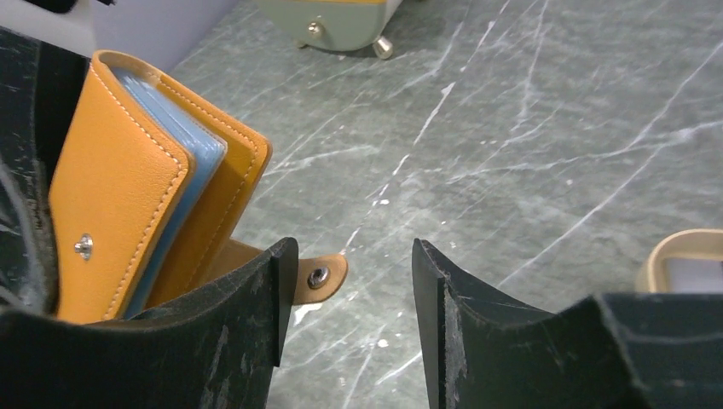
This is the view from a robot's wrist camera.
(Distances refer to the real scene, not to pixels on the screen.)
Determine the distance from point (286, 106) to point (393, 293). 0.313 metres.
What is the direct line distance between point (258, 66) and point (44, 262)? 0.516 metres.
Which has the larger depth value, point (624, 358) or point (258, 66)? Point (258, 66).
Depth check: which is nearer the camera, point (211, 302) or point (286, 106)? Point (211, 302).
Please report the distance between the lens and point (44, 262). 0.133 metres.
